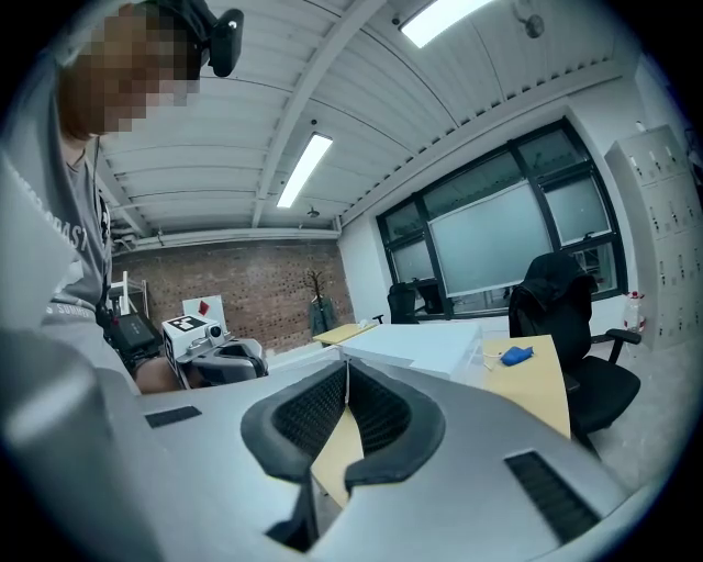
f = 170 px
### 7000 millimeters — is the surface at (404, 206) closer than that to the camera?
Yes.

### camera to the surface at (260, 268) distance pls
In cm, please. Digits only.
296.5

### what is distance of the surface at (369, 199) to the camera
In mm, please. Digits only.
2978

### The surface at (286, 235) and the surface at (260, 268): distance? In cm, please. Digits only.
80.1

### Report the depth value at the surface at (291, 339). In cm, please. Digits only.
306.4

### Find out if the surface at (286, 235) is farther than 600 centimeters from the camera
No.

